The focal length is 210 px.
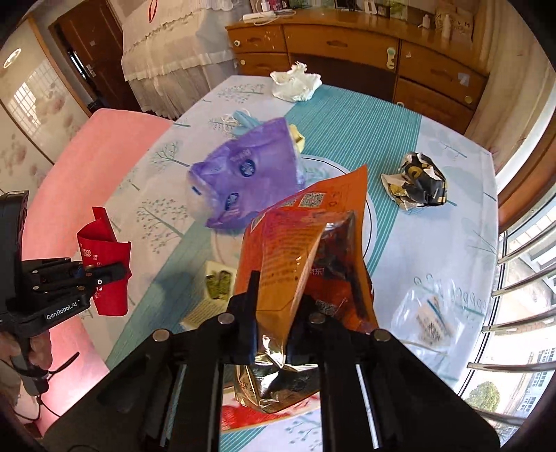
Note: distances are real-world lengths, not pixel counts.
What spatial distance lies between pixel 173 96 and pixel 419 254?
180.4 cm

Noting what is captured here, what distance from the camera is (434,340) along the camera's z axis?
15.2 centimetres

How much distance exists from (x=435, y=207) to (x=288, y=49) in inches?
36.24

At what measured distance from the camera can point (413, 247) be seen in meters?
0.21

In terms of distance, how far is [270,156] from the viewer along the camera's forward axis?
213 millimetres

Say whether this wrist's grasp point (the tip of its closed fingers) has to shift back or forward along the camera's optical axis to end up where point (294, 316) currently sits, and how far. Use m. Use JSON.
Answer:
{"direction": "back", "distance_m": 0.051}

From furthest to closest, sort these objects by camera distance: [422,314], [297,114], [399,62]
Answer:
[399,62] > [297,114] > [422,314]

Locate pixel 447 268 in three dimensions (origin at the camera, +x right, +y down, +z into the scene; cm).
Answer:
(20.6, 5.8, 18.4)

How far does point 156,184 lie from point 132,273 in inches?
6.28

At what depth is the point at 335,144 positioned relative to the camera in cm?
29.5

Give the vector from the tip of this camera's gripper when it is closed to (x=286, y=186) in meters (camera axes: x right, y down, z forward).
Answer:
(0.013, -0.068, 0.076)

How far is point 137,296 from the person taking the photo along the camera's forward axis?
0.796 feet

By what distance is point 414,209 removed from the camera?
0.740 feet

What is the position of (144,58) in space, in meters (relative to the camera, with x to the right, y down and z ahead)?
(-1.034, -1.296, 1.136)

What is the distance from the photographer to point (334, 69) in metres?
0.72

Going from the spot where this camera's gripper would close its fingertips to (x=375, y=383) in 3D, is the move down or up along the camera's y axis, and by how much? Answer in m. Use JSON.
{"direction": "down", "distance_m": 0.019}

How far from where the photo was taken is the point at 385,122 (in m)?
0.30

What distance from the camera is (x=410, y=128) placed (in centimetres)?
28.7

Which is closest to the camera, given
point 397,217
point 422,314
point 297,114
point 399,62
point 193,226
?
point 422,314

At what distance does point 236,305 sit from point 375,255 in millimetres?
178

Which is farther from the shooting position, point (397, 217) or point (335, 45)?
point (335, 45)

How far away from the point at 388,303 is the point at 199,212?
0.772ft

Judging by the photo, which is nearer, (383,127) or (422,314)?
(422,314)

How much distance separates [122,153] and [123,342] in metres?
0.74

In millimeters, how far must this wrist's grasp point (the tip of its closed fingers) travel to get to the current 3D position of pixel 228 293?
89

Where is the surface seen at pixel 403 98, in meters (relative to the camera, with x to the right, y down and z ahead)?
(0.521, -0.472, 0.630)

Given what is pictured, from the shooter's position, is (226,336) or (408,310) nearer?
(226,336)
